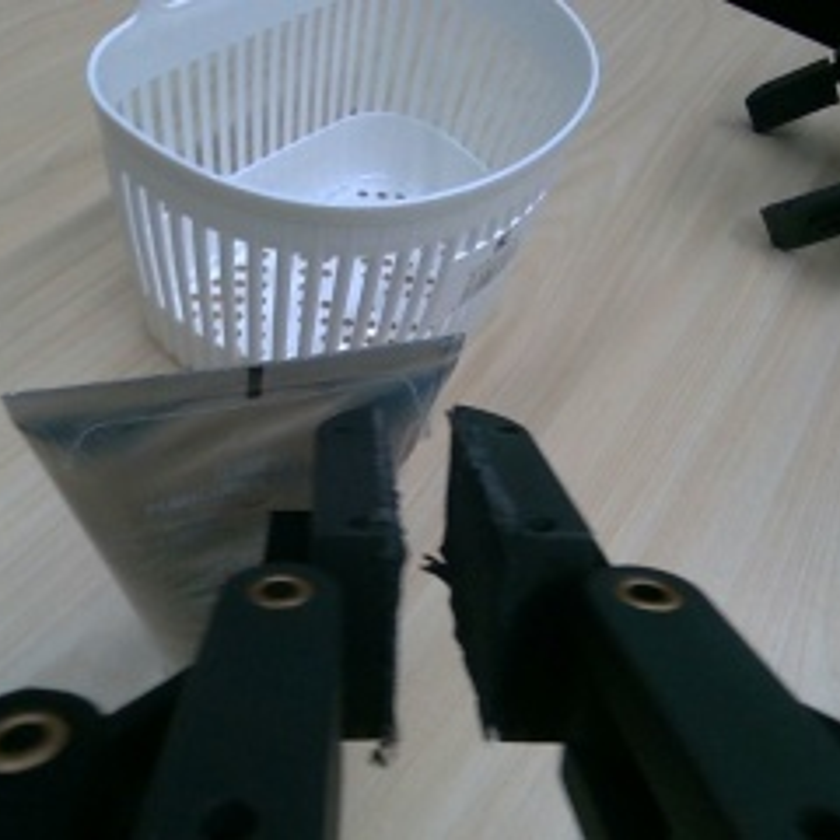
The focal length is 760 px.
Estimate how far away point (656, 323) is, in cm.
32.0
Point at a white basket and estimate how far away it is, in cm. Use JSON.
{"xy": [337, 131], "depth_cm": 31.7}
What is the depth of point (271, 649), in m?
0.064
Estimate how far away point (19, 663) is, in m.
0.213
